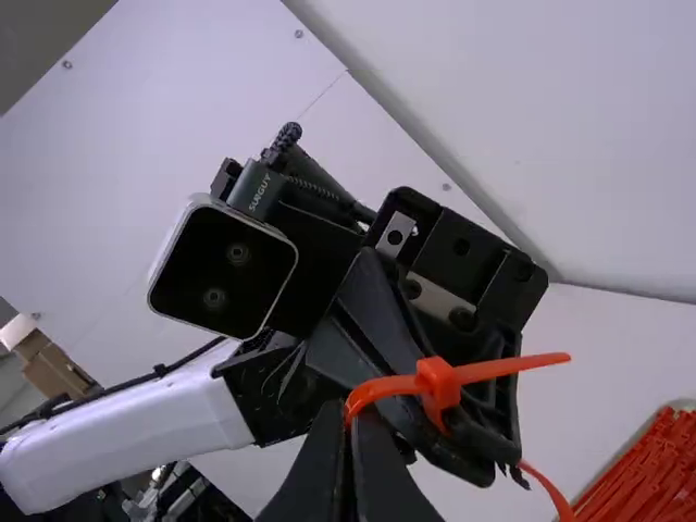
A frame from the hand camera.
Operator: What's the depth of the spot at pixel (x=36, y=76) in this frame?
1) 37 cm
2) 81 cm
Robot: 2
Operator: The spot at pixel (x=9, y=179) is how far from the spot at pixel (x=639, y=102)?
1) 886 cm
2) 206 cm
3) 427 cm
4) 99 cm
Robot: 4
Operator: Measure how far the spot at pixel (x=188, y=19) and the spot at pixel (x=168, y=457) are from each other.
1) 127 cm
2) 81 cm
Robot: 2
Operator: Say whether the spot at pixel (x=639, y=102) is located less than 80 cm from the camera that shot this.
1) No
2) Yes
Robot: 2
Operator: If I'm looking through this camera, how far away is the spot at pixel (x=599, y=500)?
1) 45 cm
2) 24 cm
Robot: 1
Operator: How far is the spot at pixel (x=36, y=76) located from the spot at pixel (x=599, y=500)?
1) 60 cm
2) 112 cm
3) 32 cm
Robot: 2
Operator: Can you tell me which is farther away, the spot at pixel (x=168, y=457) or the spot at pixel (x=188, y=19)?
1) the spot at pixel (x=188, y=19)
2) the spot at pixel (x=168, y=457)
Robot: 1
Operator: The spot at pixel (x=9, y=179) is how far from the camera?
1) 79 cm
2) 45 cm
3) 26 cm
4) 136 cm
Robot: 1
